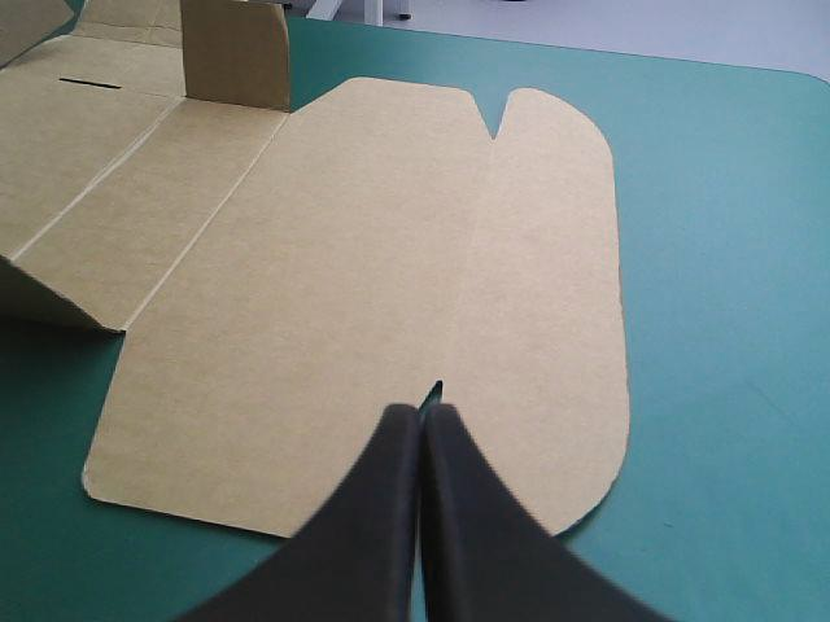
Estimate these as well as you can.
> With 20 cm more along my pointing direction, would I still be short of the flat lid near (391, 259)? (Y/N)
Y.
